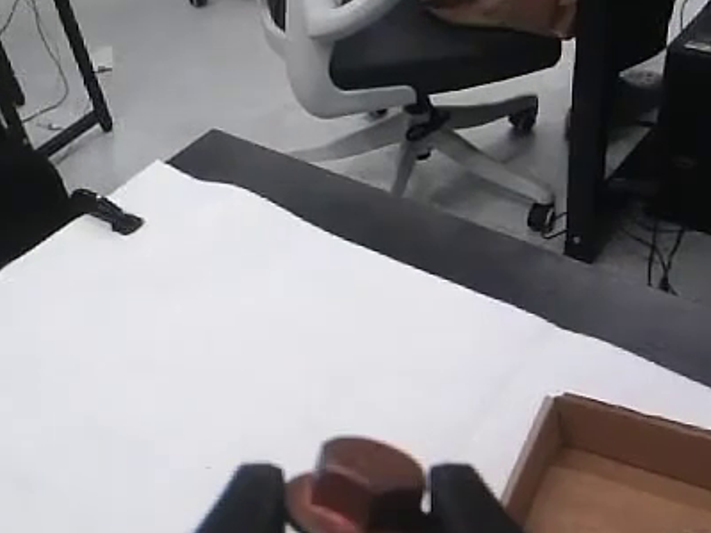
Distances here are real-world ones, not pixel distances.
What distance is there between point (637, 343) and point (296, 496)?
1.678 feet

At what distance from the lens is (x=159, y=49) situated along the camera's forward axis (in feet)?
8.32

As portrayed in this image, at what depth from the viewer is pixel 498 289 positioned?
25.04 inches

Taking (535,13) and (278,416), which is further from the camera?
(535,13)

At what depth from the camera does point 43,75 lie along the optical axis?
2.41m

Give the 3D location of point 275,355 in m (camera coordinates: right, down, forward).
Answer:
(-0.056, 0.062, 0.607)

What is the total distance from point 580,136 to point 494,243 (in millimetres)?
892

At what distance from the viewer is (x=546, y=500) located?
1.632ft

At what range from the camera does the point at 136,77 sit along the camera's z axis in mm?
2422

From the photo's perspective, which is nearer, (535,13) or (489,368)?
(489,368)

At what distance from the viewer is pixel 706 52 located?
4.965 feet

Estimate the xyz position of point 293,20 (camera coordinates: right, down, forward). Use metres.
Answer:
(-0.104, -0.410, 1.470)

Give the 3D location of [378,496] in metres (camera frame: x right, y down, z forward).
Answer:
(0.003, 0.028, 0.105)

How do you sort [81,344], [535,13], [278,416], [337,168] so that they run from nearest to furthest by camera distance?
1. [278,416]
2. [81,344]
3. [535,13]
4. [337,168]

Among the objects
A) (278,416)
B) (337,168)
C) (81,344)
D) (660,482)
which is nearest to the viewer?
(660,482)

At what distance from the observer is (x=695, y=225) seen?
5.651ft

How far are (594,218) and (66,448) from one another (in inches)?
48.60

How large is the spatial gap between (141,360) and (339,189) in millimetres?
234

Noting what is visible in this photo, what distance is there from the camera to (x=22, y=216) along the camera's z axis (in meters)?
1.17

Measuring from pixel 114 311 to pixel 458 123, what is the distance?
4.284ft

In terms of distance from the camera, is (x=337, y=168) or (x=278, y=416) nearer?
(x=278, y=416)

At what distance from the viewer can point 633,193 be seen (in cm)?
172.2

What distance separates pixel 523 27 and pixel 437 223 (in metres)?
0.92
